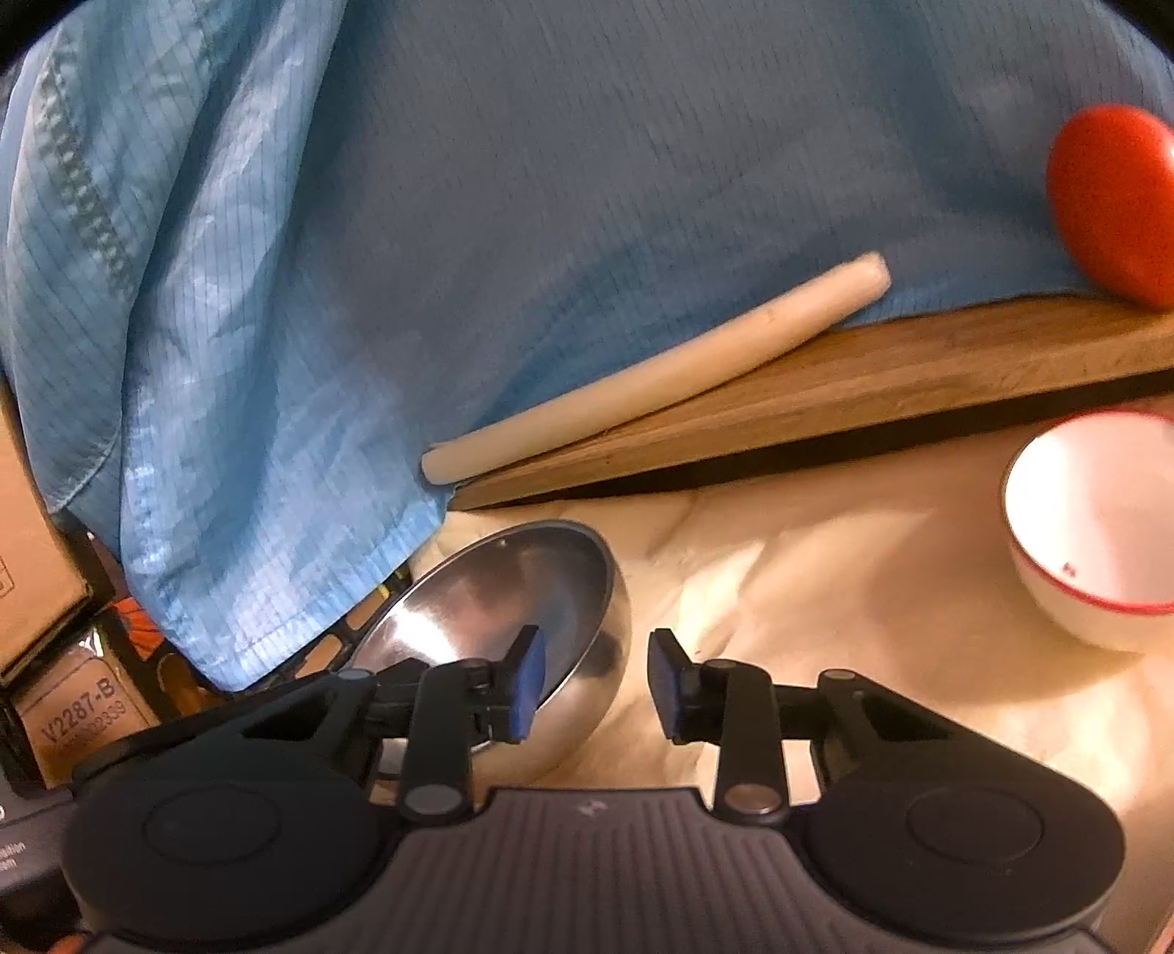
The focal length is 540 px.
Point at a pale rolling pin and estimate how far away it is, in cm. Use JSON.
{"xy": [752, 339], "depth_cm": 19.3}
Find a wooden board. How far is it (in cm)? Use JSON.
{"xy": [910, 369], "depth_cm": 14.7}
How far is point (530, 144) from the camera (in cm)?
19.8
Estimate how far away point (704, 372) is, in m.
0.202
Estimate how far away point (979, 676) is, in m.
0.119
